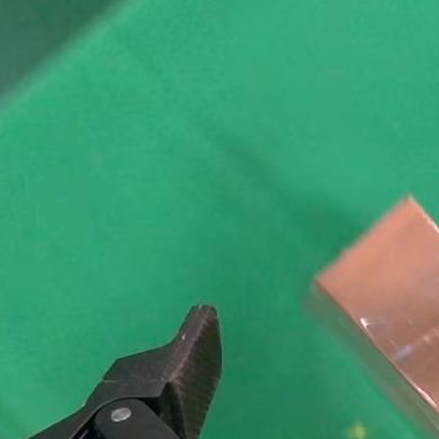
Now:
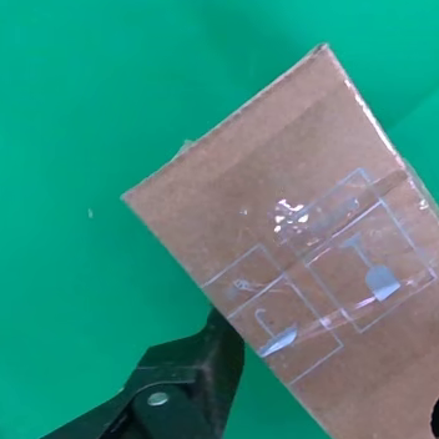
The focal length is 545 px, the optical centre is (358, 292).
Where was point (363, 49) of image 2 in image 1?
[399, 205]
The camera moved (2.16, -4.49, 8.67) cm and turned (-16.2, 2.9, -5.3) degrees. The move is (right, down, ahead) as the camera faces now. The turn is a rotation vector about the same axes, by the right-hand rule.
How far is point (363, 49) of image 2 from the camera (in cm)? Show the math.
Match in image 1: (399, 205)
Lens distortion: small
Without the rotation = (399, 205) rotated by (16.2, -2.9, 5.3) degrees = (390, 39)
Shift in x = 390 − 363 = 27 px
Pixels from centre = 390 − 358 = 32 px
Depth = (focal length × move right − pixels from centre × move ahead) ÷ shift = (545 × 2.16 − 32 × 8.67) ÷ 27 = (1177.2 − 277.44) ÷ 27 = 899.76 ÷ 27 = 33.3 cm
